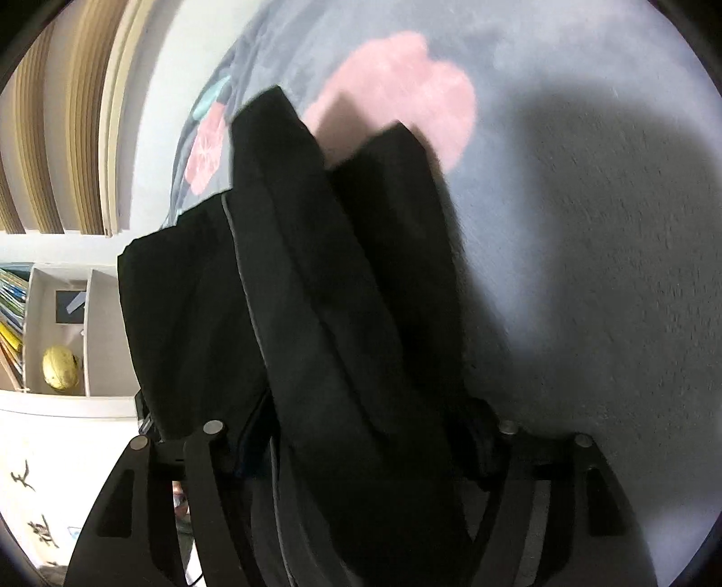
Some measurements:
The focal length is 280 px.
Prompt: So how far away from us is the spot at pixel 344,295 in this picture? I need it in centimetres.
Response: Roughly 9.3 cm from the viewpoint.

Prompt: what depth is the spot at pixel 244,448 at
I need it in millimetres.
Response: 69 mm, roughly.

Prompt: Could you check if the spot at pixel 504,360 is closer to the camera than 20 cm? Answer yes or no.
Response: Yes

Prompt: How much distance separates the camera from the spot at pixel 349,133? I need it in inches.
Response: That's 5.1 in.

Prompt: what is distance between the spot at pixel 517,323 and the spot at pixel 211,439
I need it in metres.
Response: That's roughly 0.103 m.

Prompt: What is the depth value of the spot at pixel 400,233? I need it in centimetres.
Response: Looks like 10.0 cm.

